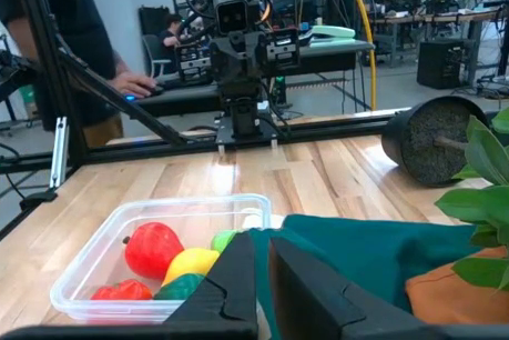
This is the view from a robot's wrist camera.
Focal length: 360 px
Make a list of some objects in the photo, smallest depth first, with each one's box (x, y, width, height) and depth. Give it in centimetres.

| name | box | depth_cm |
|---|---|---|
| red toy tomato | [91, 279, 61, 21] | 30.1 |
| yellow toy lemon | [162, 248, 58, 39] | 33.2 |
| light green toy fruit | [211, 230, 26, 23] | 35.1 |
| red toy tomato | [125, 222, 59, 59] | 35.4 |
| clear plastic container | [50, 194, 221, 130] | 39.8 |
| black plant pot | [381, 96, 108, 91] | 49.3 |

